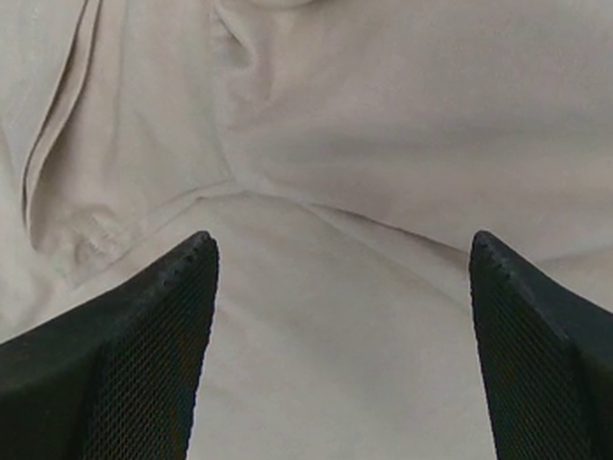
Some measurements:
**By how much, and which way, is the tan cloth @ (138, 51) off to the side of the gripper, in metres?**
0.074 m left

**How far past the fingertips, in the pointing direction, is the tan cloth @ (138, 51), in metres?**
0.105 m

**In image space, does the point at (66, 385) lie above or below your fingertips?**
below

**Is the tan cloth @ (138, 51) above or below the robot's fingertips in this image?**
above

